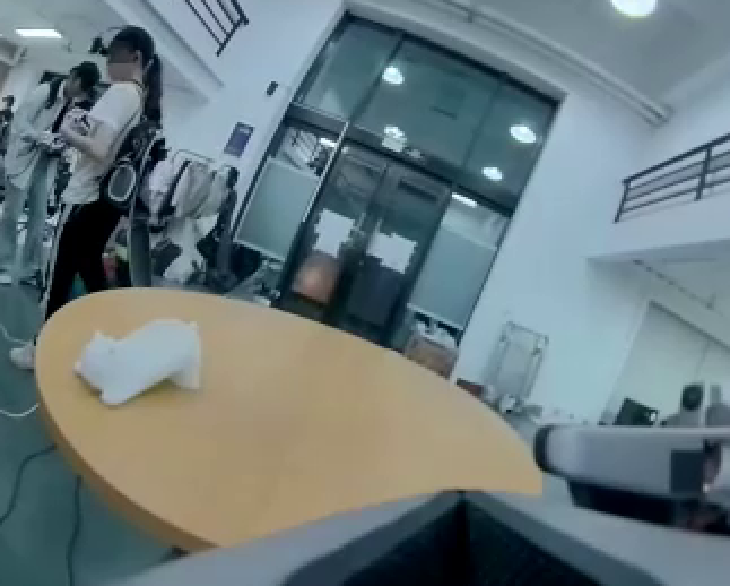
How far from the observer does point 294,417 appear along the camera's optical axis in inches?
19.36

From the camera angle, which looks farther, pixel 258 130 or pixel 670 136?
pixel 258 130

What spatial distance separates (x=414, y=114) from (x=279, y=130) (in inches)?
73.00

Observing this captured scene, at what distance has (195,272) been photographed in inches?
158.79

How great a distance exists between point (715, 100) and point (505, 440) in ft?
14.246

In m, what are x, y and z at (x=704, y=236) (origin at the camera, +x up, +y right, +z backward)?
(0.543, 2.679, -1.907)

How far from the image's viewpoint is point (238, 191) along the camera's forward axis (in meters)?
4.441

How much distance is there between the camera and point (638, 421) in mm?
3280

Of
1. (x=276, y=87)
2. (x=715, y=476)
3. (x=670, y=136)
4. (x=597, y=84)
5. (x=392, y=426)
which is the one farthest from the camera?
(x=276, y=87)

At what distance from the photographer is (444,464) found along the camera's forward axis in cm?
48.7

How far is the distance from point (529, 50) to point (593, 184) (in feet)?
6.539

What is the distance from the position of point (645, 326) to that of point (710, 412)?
4943 mm

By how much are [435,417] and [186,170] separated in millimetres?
4502

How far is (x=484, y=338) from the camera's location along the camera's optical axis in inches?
154.32

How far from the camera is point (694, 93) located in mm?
2551

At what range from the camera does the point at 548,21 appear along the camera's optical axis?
315.8 centimetres

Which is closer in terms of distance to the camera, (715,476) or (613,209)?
(715,476)

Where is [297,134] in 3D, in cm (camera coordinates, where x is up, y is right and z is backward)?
(217.7, -98.2, -462.3)

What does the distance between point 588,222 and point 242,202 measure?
447.7 cm

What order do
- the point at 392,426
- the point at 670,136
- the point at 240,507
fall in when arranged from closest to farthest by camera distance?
the point at 240,507 < the point at 392,426 < the point at 670,136

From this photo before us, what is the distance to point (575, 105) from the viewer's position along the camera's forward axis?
3.619 meters

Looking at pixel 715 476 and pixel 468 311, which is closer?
pixel 715 476

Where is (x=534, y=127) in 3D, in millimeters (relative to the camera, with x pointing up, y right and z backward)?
(2280, 2161, -3984)
